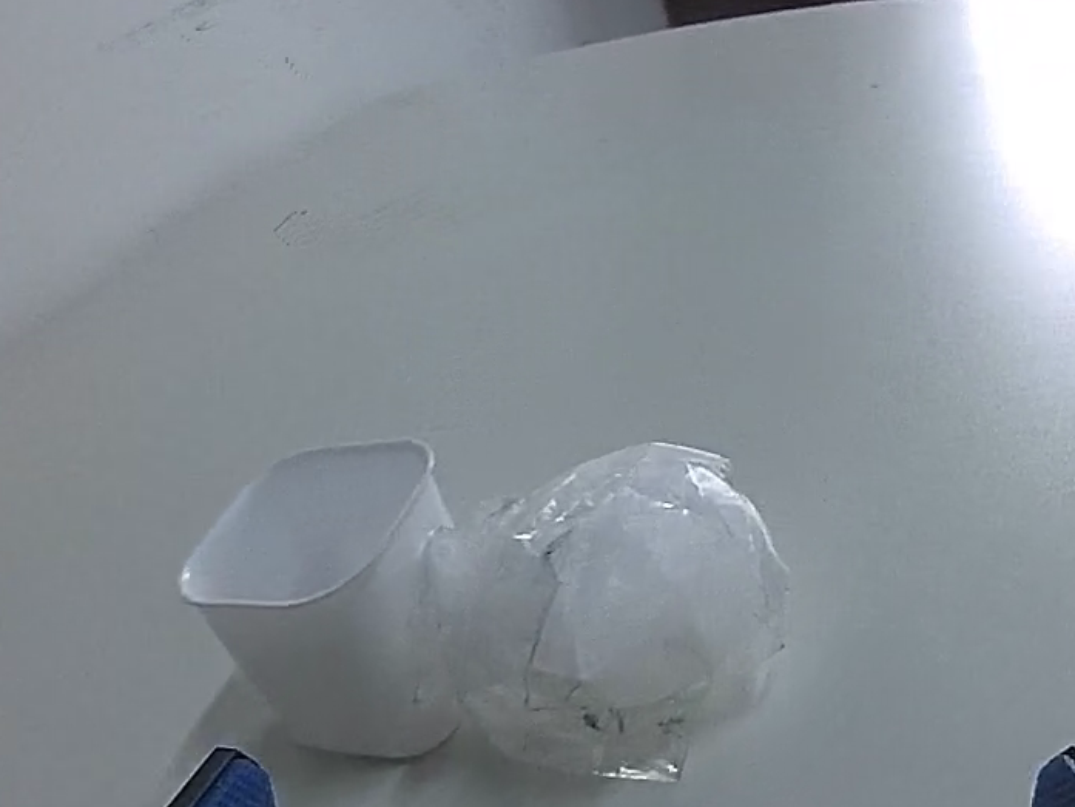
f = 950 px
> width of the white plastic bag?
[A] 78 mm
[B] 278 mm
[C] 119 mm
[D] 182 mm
[A] 78 mm
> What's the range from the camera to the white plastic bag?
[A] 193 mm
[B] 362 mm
[A] 193 mm
